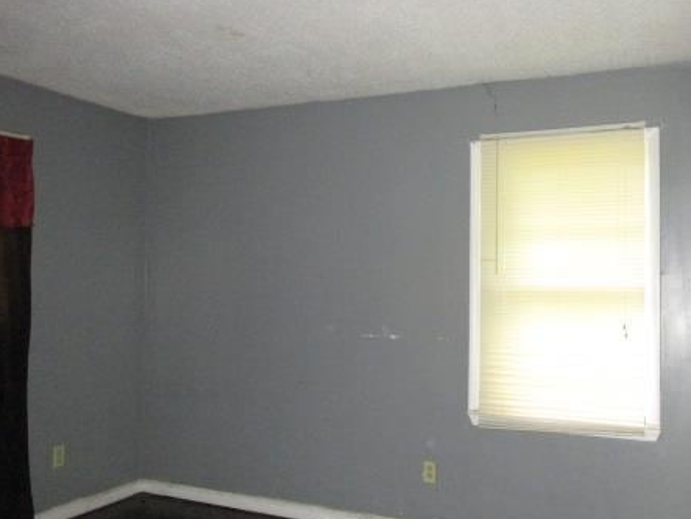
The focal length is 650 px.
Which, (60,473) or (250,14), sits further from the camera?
(60,473)

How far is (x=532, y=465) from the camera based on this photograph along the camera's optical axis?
317 cm

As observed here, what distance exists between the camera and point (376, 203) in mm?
3605

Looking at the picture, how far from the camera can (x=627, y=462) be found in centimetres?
299

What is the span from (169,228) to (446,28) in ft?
7.64

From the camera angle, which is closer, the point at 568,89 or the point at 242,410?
the point at 568,89

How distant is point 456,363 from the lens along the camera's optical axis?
3.36m

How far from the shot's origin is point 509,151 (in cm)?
329

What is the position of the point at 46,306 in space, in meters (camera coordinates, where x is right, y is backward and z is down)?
(-1.64, -3.64, 0.26)

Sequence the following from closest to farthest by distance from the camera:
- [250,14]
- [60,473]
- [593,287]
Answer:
[250,14]
[593,287]
[60,473]

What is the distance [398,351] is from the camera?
11.5ft

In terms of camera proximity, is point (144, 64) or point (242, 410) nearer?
point (144, 64)

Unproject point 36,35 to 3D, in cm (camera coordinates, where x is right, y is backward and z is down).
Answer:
(-133, -287, -97)

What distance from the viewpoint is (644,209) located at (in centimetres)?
299

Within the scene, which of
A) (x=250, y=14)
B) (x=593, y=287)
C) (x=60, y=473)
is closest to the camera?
(x=250, y=14)

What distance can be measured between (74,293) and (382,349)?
71.1 inches

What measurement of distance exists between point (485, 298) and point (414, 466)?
0.97 m

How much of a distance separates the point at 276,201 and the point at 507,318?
1.52 m

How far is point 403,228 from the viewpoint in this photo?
353 centimetres

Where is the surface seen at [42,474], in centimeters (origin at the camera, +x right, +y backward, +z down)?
(-164, -358, 117)

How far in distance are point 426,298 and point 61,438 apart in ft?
7.17

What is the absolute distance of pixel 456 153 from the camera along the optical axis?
3411mm

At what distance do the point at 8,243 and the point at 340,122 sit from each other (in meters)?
1.87
